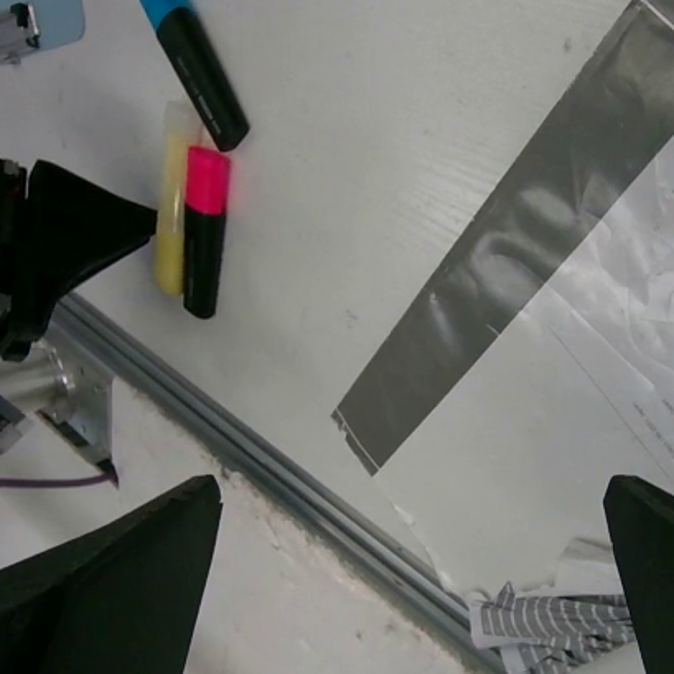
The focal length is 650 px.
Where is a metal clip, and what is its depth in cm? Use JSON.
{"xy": [2, 37], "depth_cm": 47.5}
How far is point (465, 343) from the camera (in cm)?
29.7
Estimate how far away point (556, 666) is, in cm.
30.7
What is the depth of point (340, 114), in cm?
31.3
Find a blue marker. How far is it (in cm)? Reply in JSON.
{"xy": [177, 25], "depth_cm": 34.4}
